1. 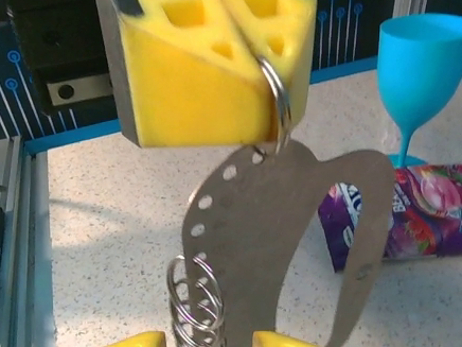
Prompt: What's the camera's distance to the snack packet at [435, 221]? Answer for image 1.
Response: 0.385 m

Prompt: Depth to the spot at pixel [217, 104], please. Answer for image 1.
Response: 0.092 m

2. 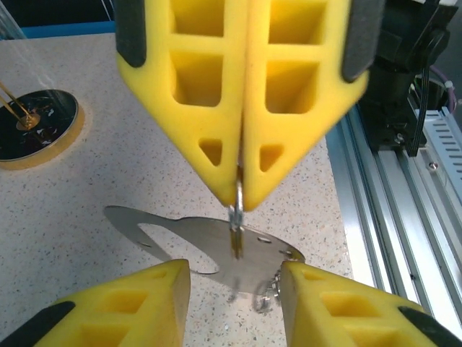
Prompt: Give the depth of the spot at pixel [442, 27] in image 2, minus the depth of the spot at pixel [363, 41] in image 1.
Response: -0.536 m

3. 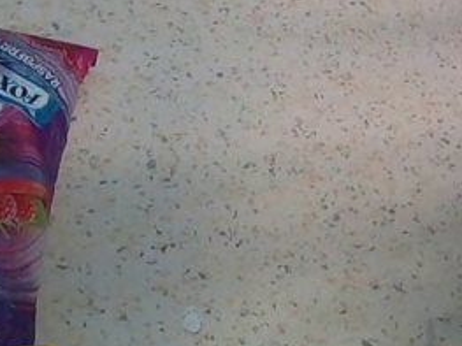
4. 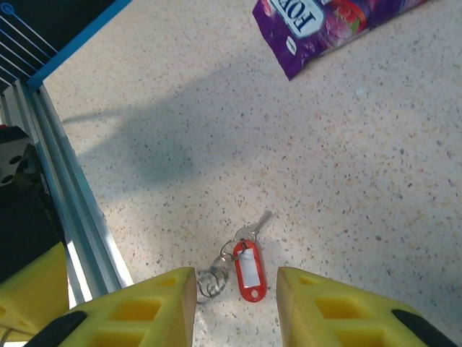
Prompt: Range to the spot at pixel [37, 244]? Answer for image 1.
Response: 0.445 m

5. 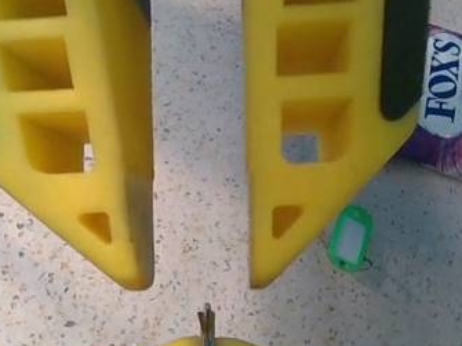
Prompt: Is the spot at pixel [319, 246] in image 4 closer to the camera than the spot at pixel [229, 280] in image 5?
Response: Yes

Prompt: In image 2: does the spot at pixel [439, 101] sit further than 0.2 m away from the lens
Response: Yes

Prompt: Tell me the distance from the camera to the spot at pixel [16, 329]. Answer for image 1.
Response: 0.354 m

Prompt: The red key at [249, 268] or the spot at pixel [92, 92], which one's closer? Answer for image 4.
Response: The red key at [249, 268]

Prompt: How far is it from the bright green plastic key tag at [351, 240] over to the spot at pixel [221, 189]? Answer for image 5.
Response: 0.087 m

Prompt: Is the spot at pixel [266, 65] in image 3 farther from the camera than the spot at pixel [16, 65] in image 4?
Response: No

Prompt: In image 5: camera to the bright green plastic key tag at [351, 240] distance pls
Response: 0.340 m

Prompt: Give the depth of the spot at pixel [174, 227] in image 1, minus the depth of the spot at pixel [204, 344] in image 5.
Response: 0.361 m

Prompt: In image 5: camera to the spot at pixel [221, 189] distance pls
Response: 0.340 m

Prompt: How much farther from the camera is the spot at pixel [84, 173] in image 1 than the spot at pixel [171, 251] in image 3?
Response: 0.275 m

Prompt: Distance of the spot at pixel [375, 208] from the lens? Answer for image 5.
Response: 0.360 m

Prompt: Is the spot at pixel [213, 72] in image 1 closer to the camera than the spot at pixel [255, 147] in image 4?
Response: Yes

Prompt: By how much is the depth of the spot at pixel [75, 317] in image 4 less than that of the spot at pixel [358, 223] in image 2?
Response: 0.258 m

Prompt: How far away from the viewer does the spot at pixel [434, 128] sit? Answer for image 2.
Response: 0.380 m

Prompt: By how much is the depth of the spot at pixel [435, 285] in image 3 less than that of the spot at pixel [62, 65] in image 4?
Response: 0.206 m

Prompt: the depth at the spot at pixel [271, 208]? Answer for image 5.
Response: 0.086 m

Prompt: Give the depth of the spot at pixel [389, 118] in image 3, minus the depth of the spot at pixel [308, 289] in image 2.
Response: 0.276 m

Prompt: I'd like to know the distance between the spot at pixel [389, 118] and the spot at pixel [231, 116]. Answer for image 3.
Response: 0.085 m

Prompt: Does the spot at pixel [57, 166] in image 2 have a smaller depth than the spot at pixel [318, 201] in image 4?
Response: No

